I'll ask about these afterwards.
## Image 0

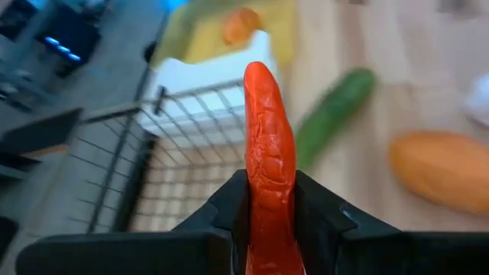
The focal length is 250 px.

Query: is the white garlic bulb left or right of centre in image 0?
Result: right
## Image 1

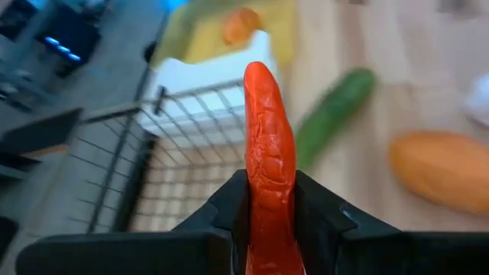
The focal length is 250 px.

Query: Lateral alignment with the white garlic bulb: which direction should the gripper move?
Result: right
